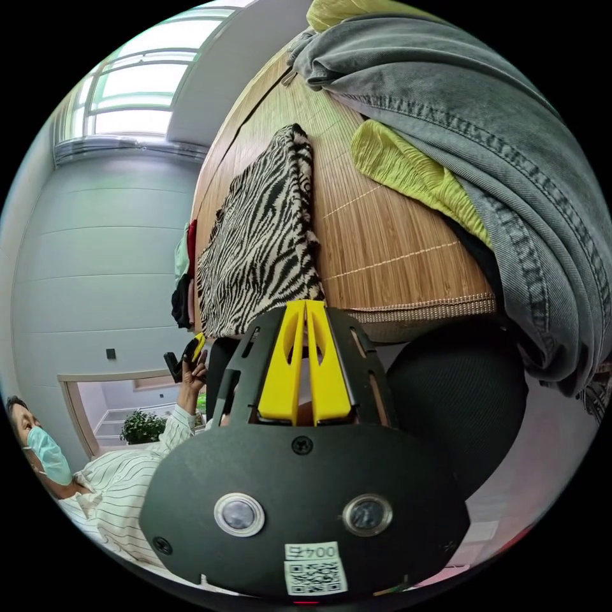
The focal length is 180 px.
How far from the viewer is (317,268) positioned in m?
0.17

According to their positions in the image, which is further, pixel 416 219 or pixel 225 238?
pixel 225 238

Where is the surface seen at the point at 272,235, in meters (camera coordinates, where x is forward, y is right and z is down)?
(0.199, -0.043, -0.091)

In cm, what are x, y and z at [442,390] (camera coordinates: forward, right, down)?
(9.3, 9.2, 5.4)

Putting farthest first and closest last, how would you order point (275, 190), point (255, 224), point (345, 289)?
point (255, 224), point (275, 190), point (345, 289)

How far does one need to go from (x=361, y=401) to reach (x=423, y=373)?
85mm

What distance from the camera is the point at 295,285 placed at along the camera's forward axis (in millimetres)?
176

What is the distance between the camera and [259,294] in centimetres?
23.6

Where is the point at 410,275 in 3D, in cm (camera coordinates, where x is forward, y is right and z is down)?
(10.3, 6.7, -2.4)

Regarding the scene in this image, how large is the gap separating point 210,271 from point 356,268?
46.9cm

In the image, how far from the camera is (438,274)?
0.09 meters

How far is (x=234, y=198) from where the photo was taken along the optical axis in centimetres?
34.9

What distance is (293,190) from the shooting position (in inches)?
6.37

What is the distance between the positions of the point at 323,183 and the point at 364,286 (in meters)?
0.12

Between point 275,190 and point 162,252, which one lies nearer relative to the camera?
point 275,190

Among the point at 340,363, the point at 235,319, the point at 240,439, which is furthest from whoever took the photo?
the point at 235,319

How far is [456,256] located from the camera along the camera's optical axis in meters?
0.08

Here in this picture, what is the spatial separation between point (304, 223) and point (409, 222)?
100 mm

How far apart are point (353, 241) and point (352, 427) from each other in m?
0.13

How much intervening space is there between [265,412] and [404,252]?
12.1cm

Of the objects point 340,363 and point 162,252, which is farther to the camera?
point 162,252

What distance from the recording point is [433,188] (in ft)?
0.25

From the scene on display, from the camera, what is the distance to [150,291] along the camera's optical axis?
1218 mm
